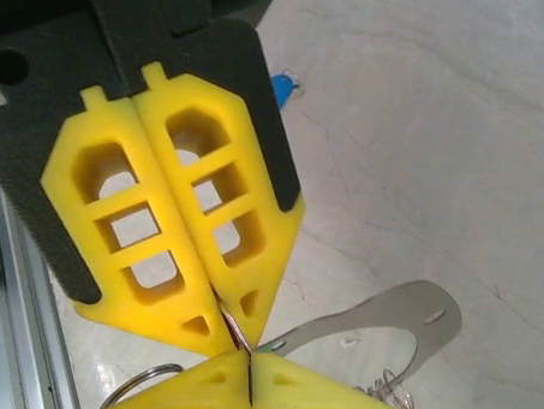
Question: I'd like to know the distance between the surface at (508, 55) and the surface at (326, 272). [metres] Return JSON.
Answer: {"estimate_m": 0.235}

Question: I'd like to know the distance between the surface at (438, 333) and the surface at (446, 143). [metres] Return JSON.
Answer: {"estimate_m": 0.140}

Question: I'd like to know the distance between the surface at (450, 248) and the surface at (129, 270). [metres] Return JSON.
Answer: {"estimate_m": 0.256}

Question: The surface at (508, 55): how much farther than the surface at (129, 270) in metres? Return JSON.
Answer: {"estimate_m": 0.291}

